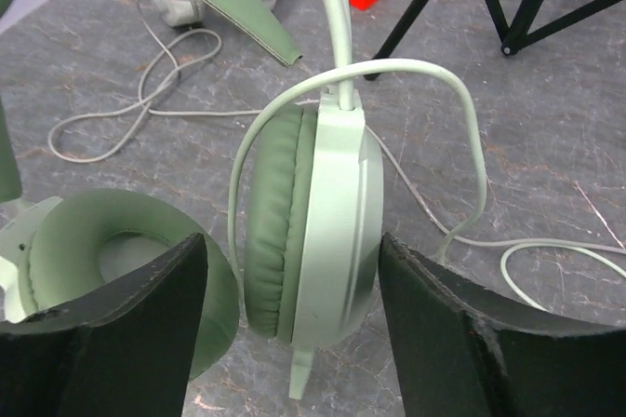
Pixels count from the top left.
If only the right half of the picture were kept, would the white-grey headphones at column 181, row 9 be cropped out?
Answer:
Yes
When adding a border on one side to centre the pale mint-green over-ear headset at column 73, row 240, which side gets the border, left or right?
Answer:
Left
